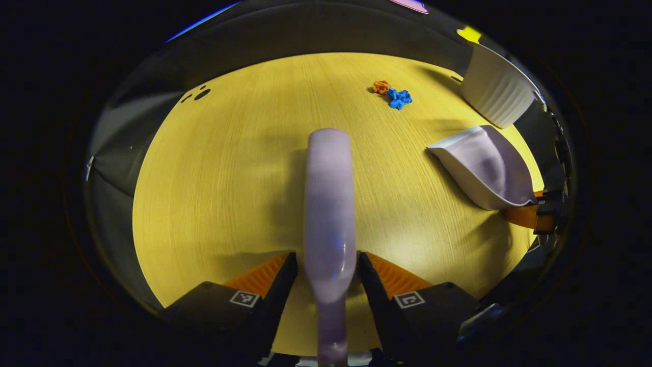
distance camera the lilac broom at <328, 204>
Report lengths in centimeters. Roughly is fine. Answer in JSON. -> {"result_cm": 11}
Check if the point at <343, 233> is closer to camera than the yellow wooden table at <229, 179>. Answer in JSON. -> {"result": true}
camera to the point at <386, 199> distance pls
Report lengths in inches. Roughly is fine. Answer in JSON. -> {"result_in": 7}
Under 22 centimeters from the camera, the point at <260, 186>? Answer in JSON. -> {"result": true}
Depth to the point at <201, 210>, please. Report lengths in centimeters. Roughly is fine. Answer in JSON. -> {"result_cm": 16}
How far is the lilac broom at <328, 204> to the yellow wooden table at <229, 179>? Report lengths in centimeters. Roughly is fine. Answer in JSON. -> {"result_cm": 14}
